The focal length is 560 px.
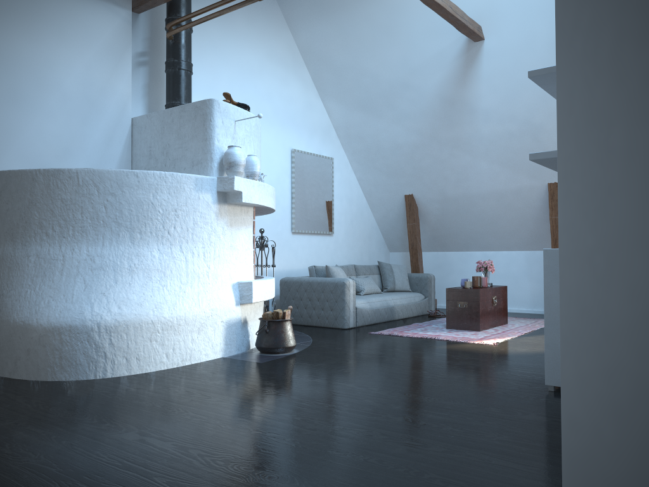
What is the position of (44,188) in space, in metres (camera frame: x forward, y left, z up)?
(4.48, 2.23, 0.44)

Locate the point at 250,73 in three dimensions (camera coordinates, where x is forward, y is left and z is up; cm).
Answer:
(737, 97, 223)

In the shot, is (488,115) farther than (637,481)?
Yes

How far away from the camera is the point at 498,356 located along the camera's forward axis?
16.1 feet

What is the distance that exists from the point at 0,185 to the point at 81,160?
86cm

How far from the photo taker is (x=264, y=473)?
7.47 ft

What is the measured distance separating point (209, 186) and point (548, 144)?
4643 millimetres

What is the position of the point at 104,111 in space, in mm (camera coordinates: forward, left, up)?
(5498, 2154, 1286)

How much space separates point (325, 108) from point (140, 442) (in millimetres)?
6748

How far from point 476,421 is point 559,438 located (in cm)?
43

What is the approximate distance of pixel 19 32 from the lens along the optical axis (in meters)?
4.88

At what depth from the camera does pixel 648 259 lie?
1335mm

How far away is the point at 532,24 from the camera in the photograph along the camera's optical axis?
21.1 ft

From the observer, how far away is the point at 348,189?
9.11m

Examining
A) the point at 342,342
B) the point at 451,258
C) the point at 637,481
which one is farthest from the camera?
the point at 451,258

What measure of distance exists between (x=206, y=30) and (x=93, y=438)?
538cm

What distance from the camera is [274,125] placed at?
772 centimetres

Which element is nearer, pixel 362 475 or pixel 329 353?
pixel 362 475

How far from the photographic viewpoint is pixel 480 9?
6602mm

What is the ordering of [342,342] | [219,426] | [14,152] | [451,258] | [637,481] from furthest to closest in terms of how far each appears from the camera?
1. [451,258]
2. [342,342]
3. [14,152]
4. [219,426]
5. [637,481]

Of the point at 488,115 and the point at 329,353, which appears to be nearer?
the point at 329,353

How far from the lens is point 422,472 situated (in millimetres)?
2275

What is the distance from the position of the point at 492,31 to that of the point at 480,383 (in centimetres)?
459
